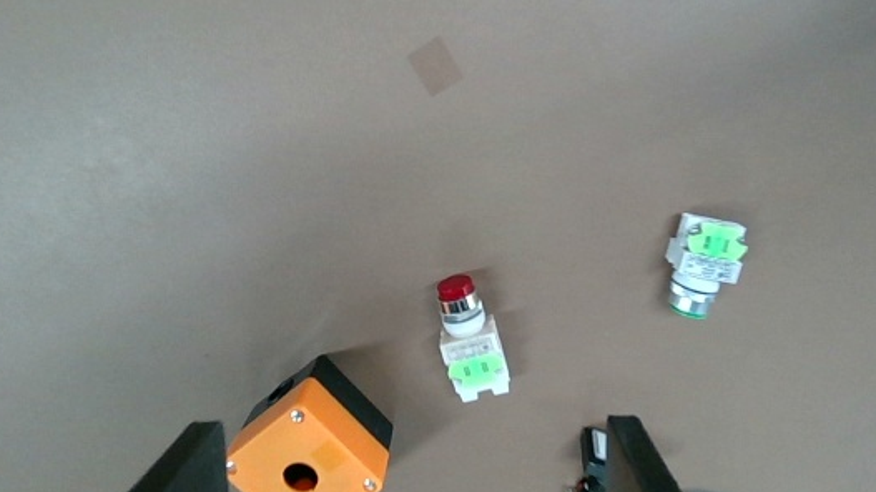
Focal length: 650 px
To reach the orange box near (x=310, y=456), how far do I go left or right, up or down, forward or back? Reply in plain English. The move is 8.2 centimeters left, 11.9 centimeters down and 21.6 centimeters forward.
Give the straight-line distance between the red button and the tool tip. Reply in plain English. Close to 24.4 centimeters.
